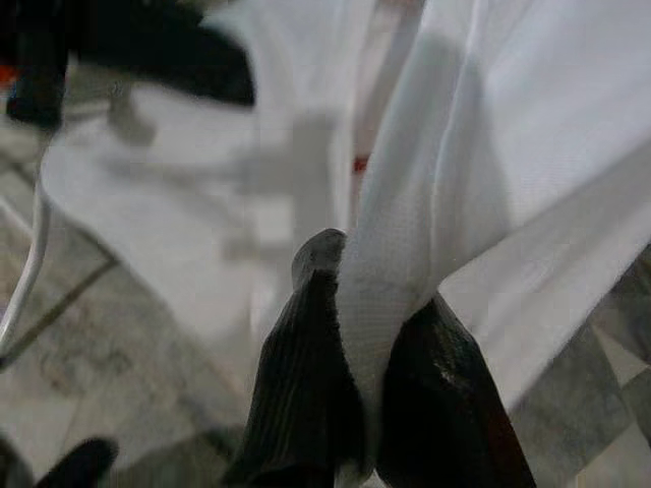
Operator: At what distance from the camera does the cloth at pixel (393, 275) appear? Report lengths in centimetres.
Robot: It's 6.2 cm away.
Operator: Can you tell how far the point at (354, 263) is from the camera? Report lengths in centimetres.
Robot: Somewhere near 6.3 cm.
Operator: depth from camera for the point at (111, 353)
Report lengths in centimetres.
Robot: About 75.7 cm.
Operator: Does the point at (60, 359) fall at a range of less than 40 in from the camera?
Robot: yep
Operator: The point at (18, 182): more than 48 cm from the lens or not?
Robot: yep
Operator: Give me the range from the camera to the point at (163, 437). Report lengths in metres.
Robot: Around 0.692 m.
